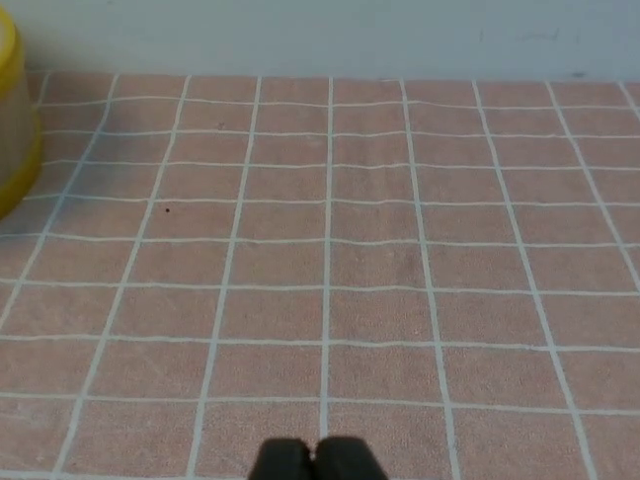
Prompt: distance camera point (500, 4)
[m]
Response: The camera is 0.590 m from point (500, 4).

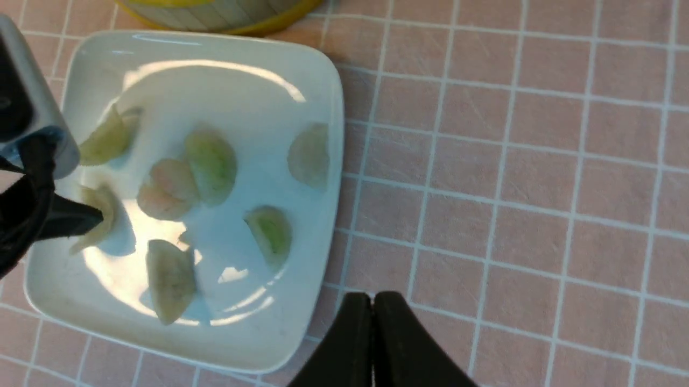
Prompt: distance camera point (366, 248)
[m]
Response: The camera is 0.352 m from point (366, 248).

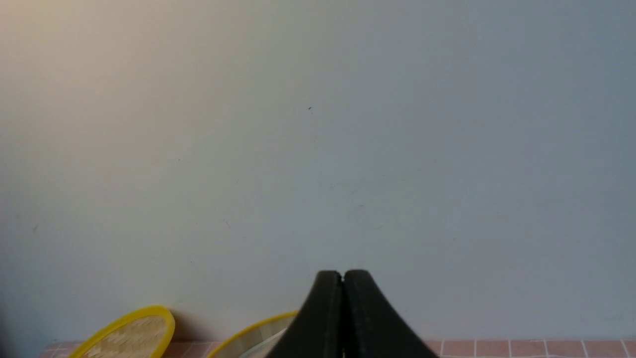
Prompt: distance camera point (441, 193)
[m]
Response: The camera is 0.623 m from point (441, 193).

